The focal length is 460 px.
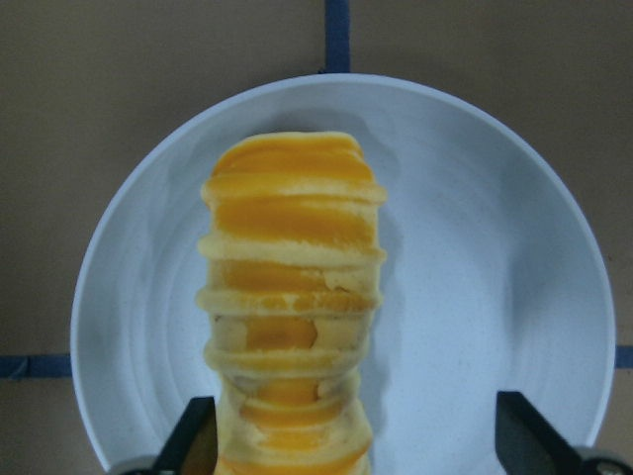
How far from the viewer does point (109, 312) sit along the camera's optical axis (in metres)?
0.178

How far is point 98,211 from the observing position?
0.633 feet

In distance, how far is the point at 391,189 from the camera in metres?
0.185

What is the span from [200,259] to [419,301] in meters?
0.092

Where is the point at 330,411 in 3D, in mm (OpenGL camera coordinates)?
(4, -57, -150)

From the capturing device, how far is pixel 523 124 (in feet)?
0.616

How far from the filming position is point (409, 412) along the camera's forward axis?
0.194 m

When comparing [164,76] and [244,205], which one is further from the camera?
[164,76]

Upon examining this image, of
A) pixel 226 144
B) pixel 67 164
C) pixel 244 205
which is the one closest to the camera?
pixel 244 205

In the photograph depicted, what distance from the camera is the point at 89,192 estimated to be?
192 millimetres

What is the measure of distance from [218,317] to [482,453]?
124 mm

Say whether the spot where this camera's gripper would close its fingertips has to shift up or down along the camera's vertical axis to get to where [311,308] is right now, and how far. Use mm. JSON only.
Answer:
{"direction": "up", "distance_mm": 35}

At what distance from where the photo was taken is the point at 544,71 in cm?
18.6

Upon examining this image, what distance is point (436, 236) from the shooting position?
187 millimetres

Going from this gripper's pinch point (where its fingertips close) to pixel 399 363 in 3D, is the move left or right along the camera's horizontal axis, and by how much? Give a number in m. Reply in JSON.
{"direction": "right", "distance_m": 0.022}

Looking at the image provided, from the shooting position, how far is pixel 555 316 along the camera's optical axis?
0.178 meters

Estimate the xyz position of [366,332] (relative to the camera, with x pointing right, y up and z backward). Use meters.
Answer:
(0.017, -0.033, -0.160)

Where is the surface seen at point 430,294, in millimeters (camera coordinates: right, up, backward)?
(46, -24, -190)

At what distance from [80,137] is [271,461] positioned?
0.483 ft

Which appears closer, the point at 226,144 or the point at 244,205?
the point at 244,205

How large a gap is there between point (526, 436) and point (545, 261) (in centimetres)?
7.7

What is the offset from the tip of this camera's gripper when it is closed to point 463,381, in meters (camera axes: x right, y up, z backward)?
(0.049, -0.003, -0.033)

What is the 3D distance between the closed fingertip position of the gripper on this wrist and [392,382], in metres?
0.039

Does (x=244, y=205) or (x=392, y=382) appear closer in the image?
(x=244, y=205)

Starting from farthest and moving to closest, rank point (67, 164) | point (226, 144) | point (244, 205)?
1. point (67, 164)
2. point (226, 144)
3. point (244, 205)

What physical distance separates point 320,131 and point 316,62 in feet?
0.107

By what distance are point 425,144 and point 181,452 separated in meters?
0.132
